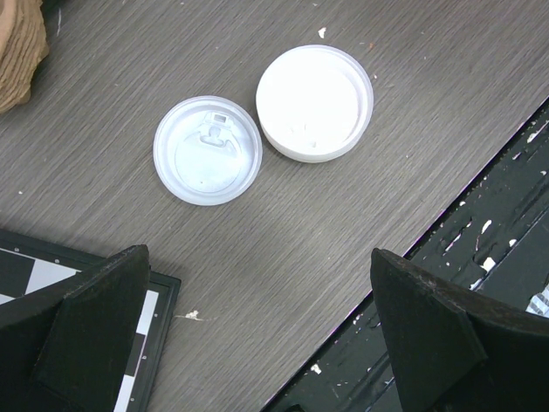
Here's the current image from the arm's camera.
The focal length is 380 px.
the surface at x=423, y=72 camera distance = 34.7 cm
Euclidean the surface at x=423, y=72–the surface at x=415, y=331 = 30.3 cm
distance from camera to the surface at x=440, y=321 = 9.2 cm
dist the surface at x=71, y=388 to the surface at x=433, y=215 = 31.7 cm
